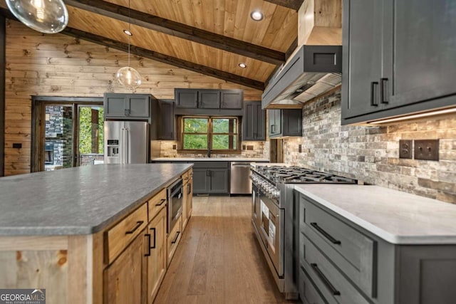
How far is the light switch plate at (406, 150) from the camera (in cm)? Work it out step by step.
Edge pixels: (405, 139), (405, 158)
True size ≈ 12.6 cm
Apparent size = 158 - 139 = 19 px
Focal length ≈ 220 px
Distance from the camera = focal length × true size / apparent size = 220 × 12.6 / 19 = 145.9 cm
